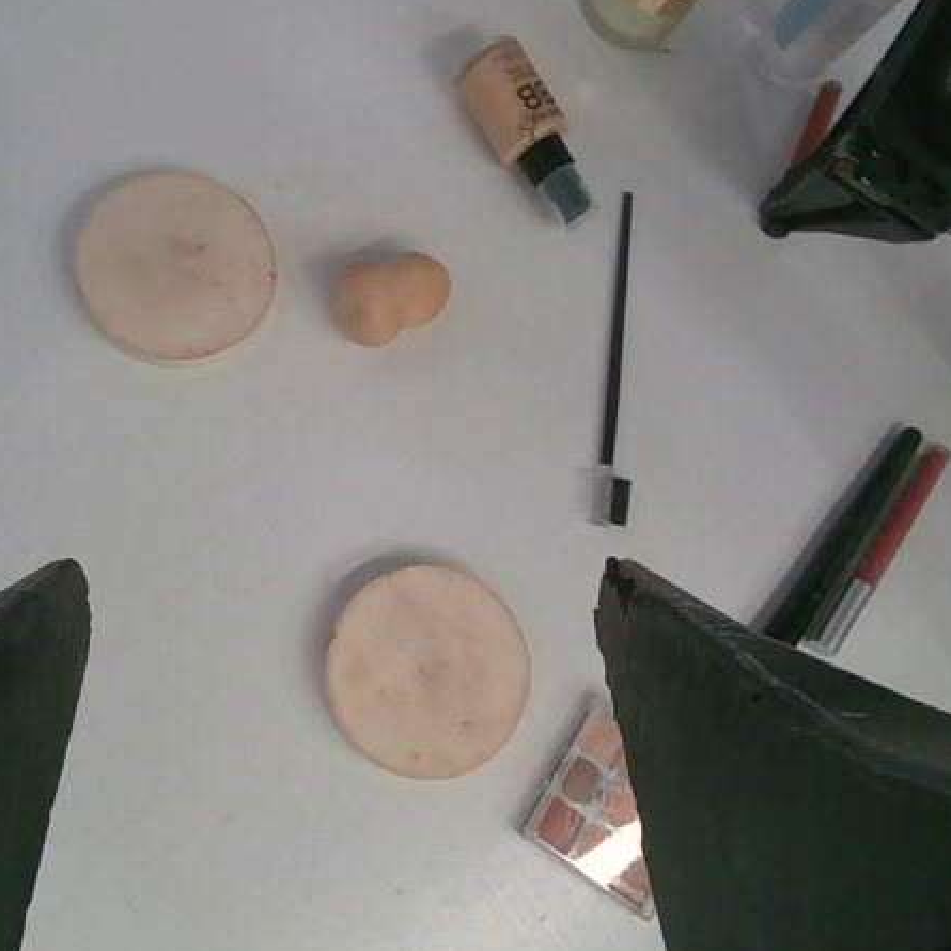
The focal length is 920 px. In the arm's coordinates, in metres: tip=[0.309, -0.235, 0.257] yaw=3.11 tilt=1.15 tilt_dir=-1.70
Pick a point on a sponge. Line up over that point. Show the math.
Sponge: at (392, 298)
Going straight down, the gripper lands at: (224, 660)
Gap right in the picture ≈ 0.064 m
Gap up in the picture ≈ 0.152 m
Picture right, in the arm's axes = (cos(yaw), sin(yaw)) = (cos(3.11), sin(3.11)) = (-1.000, 0.032)
Picture up, in the arm's axes = (-sin(yaw), cos(yaw)) = (-0.032, -1.000)
Move = gap right × picture right + gap up × picture up = 0.064 × (-1.000, 0.032) + 0.152 × (-0.032, -1.000) = (-0.069, -0.150) m
New position = tip + move = (0.309, -0.235) + (-0.069, -0.150) = (0.240, -0.385) m
Distance to move = √((-0.069)² + (-0.150)²) = 0.165 m
Lined up already (within 0.02 m)? 0.165 ≥ 0.02, so no
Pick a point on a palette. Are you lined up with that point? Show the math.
Palette: at (595, 800)
Going straight down, the gripper lands at: (224, 660)
Gap right in the picture ≈ 0.162 m
Gap up in the picture ≈ -0.059 m
Picture right, in the arm's axes = (cos(yaw), sin(yaw)) = (cos(3.11), sin(3.11)) = (-1.000, 0.032)
Picture up, in the arm's axes = (-sin(yaw), cos(yaw)) = (-0.032, -1.000)
Move = gap right × picture right + gap up × picture up = 0.162 × (-1.000, 0.032) + (-0.059) × (-0.032, -1.000) = (-0.160, 0.064) m
New position = tip + move = (0.309, -0.235) + (-0.160, 0.064) = (0.149, -0.171) m
Distance to move = √((-0.160)² + 0.064²) = 0.172 m
Lined up (within 0.02 m)? 0.172 ≥ 0.02, so no
